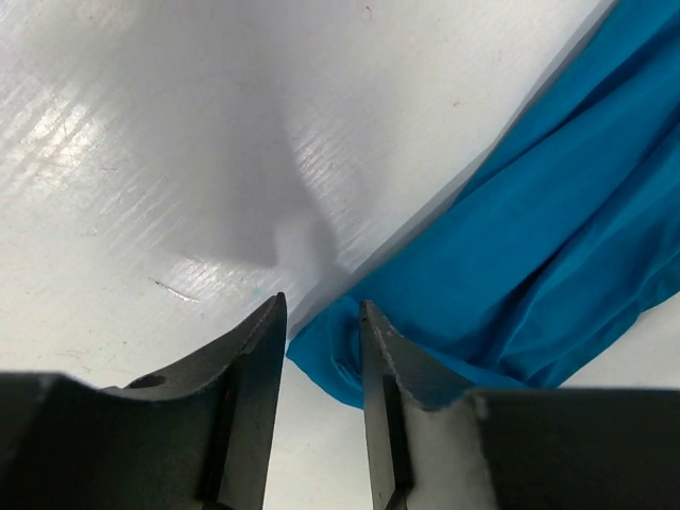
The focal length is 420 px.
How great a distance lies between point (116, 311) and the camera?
154mm

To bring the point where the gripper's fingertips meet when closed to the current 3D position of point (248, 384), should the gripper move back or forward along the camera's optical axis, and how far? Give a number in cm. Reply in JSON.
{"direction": "back", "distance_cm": 5.8}

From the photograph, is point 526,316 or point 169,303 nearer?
point 169,303

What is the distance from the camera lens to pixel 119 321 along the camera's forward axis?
157 mm

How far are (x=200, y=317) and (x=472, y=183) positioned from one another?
123 millimetres

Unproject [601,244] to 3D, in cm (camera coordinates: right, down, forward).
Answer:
(12.5, -0.6, 19.6)

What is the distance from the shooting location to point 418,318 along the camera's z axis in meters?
0.190

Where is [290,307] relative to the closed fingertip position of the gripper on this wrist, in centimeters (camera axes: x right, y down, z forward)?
(-1.4, 0.4, 2.8)

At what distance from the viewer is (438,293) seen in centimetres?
18.5

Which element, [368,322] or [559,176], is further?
[559,176]

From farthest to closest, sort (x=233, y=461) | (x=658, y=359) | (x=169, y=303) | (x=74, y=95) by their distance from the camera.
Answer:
(x=658, y=359)
(x=169, y=303)
(x=74, y=95)
(x=233, y=461)

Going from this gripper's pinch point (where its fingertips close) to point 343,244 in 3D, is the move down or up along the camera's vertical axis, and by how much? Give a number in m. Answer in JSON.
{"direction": "up", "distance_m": 0.023}

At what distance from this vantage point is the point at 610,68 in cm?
15.0

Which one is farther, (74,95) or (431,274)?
(431,274)

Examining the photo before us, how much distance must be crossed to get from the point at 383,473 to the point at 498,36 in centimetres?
14.2

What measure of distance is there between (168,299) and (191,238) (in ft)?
0.090

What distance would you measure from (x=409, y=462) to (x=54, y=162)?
0.422ft

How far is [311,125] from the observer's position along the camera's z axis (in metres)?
0.140

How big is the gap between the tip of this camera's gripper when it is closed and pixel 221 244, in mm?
44

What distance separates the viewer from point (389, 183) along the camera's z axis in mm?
160

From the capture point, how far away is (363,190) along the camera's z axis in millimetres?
159

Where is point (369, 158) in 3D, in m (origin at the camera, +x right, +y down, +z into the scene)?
(0.011, -0.036, 0.152)

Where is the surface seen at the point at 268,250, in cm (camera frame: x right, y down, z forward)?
(-2.7, -0.3, 16.0)

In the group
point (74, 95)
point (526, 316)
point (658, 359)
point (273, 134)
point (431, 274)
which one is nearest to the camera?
point (74, 95)

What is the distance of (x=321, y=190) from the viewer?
0.154 m

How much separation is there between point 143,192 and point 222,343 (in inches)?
2.62

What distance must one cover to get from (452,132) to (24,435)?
154 mm
